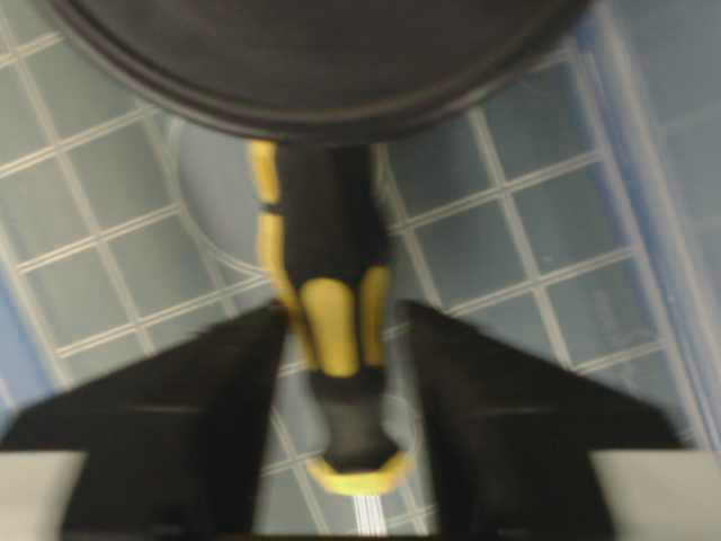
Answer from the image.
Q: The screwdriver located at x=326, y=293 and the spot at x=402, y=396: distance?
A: 0.071 meters
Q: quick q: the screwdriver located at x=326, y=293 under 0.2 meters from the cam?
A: Yep
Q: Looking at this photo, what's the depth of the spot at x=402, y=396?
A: 0.196 meters
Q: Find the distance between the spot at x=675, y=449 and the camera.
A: 0.079 meters
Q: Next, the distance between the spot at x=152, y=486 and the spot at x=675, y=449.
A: 0.056 meters
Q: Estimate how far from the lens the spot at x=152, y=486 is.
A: 0.077 meters
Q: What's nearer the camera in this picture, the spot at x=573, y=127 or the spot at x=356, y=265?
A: The spot at x=356, y=265
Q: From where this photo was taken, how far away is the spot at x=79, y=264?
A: 0.195 meters
